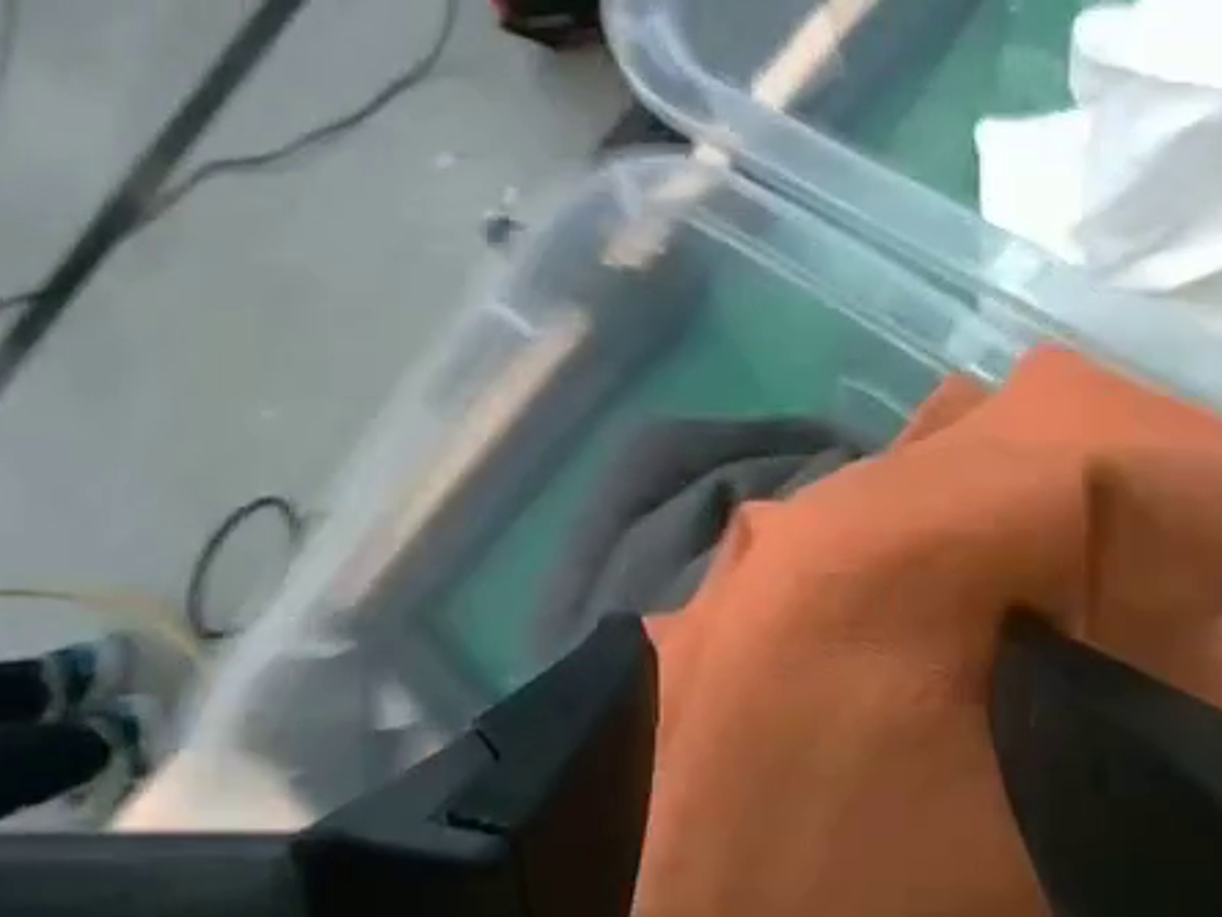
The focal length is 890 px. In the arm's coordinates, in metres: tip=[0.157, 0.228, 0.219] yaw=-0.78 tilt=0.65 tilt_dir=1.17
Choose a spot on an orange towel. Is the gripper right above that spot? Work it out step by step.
Orange towel: at (868, 554)
Going straight down, the gripper lands at: (820, 659)
Error right in the image ≈ 0.006 m
Error up in the image ≈ 0.012 m
Image right, in the arm's axes = (cos(yaw), sin(yaw)) = (cos(-0.78), sin(-0.78)) = (0.711, -0.703)
Image up, in the arm's axes = (-sin(yaw), cos(yaw)) = (0.703, 0.711)
Move = error right × image right + error up × image up = 0.006 × (0.711, -0.703) + 0.012 × (0.703, 0.711) = (0.013, 0.004) m
New position = tip + move = (0.157, 0.228) + (0.013, 0.004) = (0.170, 0.232) m
Distance to move = √(0.013² + 0.004²) = 0.014 m
Lined up (within 0.02 m)? 0.014 < 0.02, so yes
